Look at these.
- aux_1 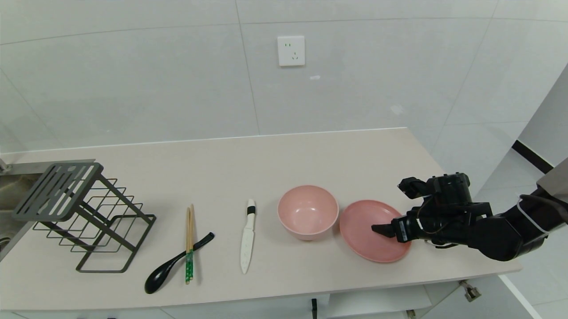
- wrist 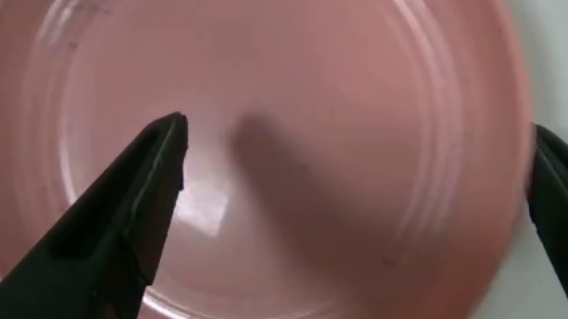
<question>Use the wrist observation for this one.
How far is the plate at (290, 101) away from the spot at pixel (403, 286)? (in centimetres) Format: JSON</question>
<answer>{"estimate_cm": 7.5}</answer>
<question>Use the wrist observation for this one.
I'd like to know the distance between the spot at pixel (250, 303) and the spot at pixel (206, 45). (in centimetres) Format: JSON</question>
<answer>{"estimate_cm": 9.7}</answer>
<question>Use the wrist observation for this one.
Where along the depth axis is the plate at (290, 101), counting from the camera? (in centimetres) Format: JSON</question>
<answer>{"estimate_cm": 15.8}</answer>
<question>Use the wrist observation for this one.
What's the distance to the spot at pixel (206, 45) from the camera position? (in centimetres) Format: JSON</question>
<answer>{"estimate_cm": 16.5}</answer>
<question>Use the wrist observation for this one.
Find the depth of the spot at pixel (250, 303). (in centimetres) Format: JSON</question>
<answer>{"estimate_cm": 16.5}</answer>
